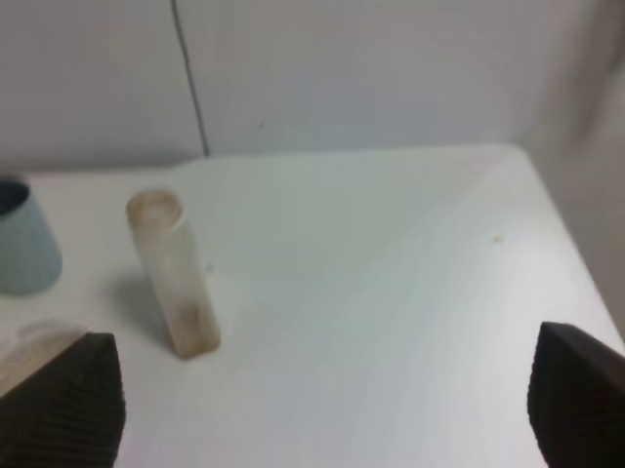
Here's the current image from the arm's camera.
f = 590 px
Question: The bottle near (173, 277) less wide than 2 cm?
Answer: nope

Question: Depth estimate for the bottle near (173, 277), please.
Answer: 43.9 cm

